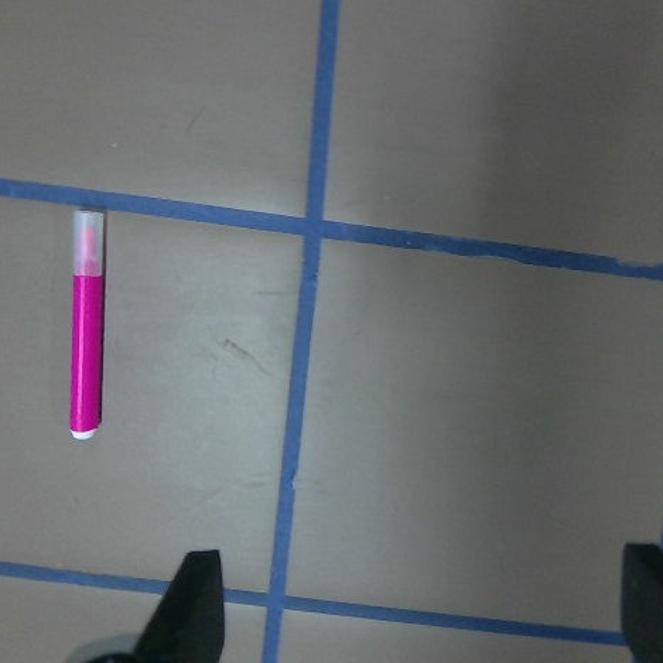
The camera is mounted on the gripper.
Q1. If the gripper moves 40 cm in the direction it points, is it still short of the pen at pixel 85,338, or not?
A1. no

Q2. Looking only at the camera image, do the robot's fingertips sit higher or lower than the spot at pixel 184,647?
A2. higher

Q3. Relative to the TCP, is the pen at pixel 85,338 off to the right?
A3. no

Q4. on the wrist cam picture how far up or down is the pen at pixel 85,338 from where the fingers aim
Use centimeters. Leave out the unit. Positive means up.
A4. 2.5

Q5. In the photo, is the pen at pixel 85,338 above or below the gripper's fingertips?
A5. above

